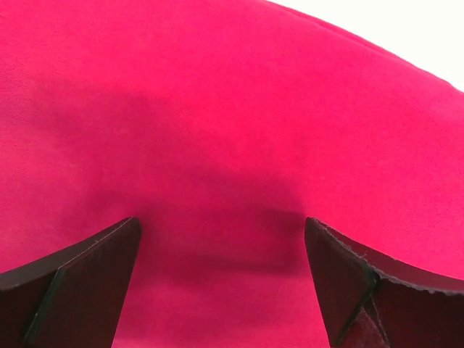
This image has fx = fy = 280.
How far does the TCP still need to travel forward to reach the level of the red fabric at (221,122)? Use meters. Number only.
Answer: 0.035
